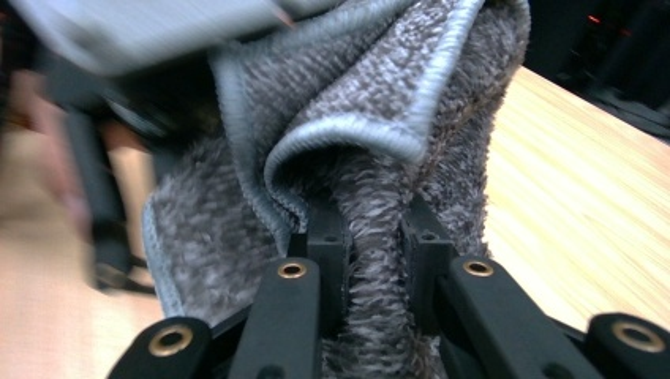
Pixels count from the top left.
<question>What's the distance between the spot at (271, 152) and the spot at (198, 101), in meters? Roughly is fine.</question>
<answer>0.04m</answer>
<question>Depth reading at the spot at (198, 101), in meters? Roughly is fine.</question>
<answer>0.10m</answer>
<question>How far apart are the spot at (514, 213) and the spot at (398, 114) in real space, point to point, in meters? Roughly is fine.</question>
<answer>0.25m</answer>
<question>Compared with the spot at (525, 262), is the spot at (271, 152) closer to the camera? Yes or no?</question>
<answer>yes</answer>
